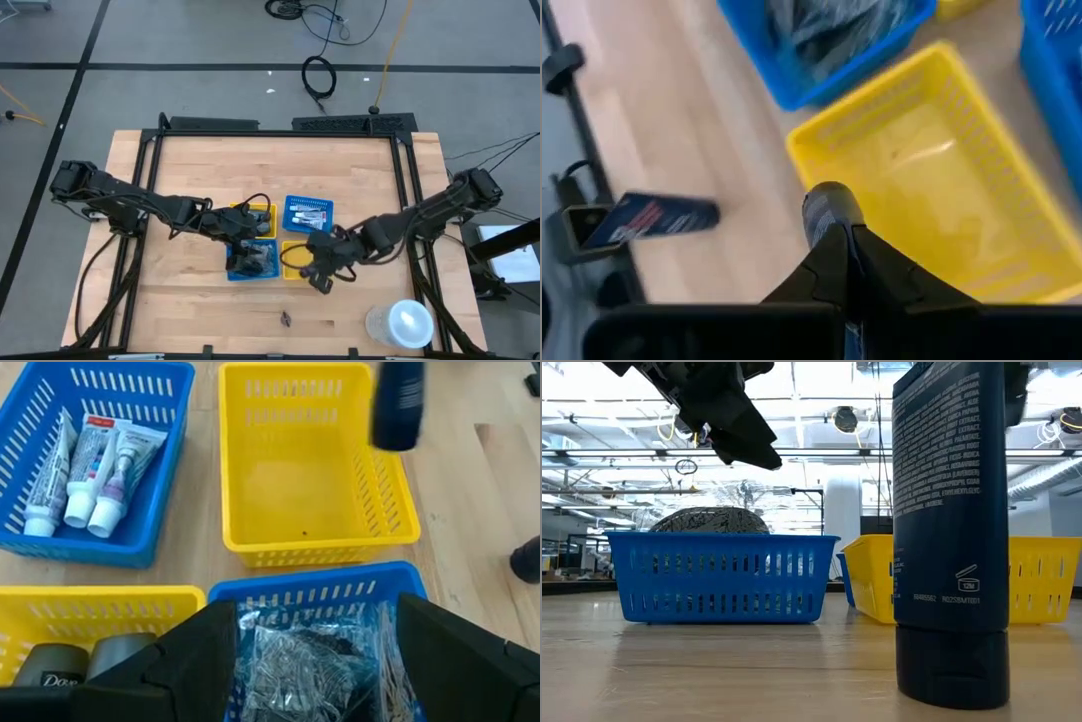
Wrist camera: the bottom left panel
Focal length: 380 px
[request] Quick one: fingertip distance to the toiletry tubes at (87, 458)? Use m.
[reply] Something like 0.233 m.
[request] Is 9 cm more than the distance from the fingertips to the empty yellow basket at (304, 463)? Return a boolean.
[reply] False
